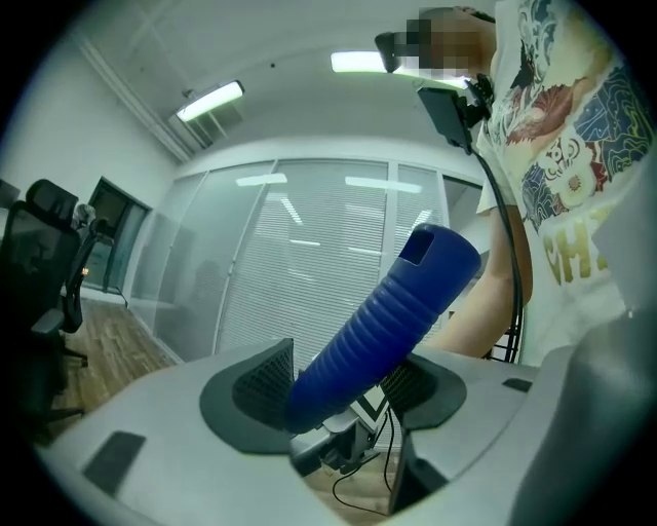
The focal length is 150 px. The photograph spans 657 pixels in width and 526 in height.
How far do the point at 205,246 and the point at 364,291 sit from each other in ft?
5.297

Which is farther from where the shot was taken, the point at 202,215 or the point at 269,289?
the point at 202,215

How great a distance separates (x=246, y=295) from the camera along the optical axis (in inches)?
45.13

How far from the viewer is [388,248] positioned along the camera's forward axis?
1.102 m

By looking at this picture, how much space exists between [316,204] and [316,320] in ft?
3.066

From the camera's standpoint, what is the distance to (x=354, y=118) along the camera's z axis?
5.167 feet

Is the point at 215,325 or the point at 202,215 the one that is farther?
the point at 202,215

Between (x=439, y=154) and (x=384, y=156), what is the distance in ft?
2.109

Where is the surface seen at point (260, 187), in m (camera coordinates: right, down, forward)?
(-0.775, -0.778, 1.438)

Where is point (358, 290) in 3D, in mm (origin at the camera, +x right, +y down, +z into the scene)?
(169, 197, 1060)

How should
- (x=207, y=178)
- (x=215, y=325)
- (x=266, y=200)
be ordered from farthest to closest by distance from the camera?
(x=207, y=178)
(x=266, y=200)
(x=215, y=325)

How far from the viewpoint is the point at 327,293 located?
1.081m

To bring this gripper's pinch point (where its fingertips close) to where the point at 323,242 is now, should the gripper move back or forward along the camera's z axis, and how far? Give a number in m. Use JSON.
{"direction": "forward", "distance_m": 1.078}

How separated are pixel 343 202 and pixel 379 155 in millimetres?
685

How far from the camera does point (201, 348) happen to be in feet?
3.481

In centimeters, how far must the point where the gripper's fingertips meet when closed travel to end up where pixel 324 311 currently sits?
98.6

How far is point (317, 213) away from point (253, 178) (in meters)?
0.969

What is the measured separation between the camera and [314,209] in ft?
4.204

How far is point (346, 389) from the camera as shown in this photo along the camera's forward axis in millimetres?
66

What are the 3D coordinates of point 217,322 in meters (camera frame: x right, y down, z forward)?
(-1.008, 0.518, 1.097)

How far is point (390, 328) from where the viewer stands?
6.1 centimetres

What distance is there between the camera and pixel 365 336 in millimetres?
64

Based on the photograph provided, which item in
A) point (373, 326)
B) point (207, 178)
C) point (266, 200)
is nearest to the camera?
point (373, 326)

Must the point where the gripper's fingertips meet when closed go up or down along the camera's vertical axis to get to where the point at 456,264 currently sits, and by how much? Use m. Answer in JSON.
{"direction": "up", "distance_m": 0.052}

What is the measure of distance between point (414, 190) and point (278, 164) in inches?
56.11

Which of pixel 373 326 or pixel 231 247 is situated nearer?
pixel 373 326

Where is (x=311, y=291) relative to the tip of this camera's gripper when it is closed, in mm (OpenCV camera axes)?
(-173, 159, 989)
